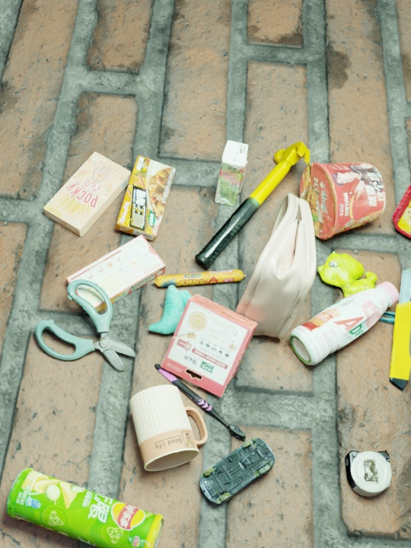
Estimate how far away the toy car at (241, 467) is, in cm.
105.0
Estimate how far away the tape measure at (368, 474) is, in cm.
105.9
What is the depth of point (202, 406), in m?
1.10
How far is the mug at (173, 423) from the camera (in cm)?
106.0
